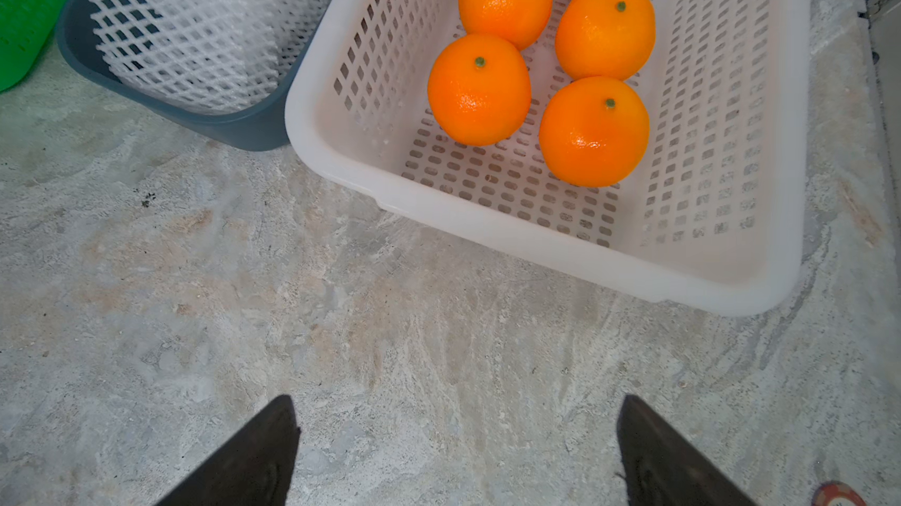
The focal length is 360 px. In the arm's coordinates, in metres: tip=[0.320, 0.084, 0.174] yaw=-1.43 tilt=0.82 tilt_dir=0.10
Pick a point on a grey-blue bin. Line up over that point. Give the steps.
Grey-blue bin: pixel (224, 130)
Spot straight below the gripper: (440, 374)
Offset right in the image ≈ -0.149 m
Offset up in the image ≈ 0.140 m
Image right, in the arm's axes = (cos(yaw), sin(yaw)) = (cos(-1.43), sin(-1.43)) = (0.140, -0.990)
Image up, in the arm's axes = (-sin(yaw), cos(yaw)) = (0.990, 0.140)
Move = offset right × image right + offset up × image up = -0.149 × (0.140, -0.990) + 0.140 × (0.990, 0.140) = (0.118, 0.167) m
Goal = tip + move = (0.320, 0.084) + (0.118, 0.167) = (0.438, 0.251) m
Length of the move = √(0.118² + 0.167²) = 0.204 m
Lined up already (within 0.02 m)? 0.204 ≥ 0.02, so no
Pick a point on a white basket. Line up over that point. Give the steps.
White basket: pixel (507, 224)
Spot straight below the gripper: (440, 374)
Offset right in the image ≈ 0.029 m
Offset up in the image ≈ 0.068 m
Image right, in the arm's axes = (cos(yaw), sin(yaw)) = (cos(-1.43), sin(-1.43)) = (0.140, -0.990)
Image up, in the arm's axes = (-sin(yaw), cos(yaw)) = (0.990, 0.140)
Move = offset right × image right + offset up × image up = 0.029 × (0.140, -0.990) + 0.068 × (0.990, 0.140) = (0.071, -0.019) m
Goal = tip + move = (0.320, 0.084) + (0.071, -0.019) = (0.391, 0.065) m
Length of the move = √(0.071² + (-0.019)²) = 0.073 m
Lined up already (within 0.02 m)? 0.073 ≥ 0.02, so no
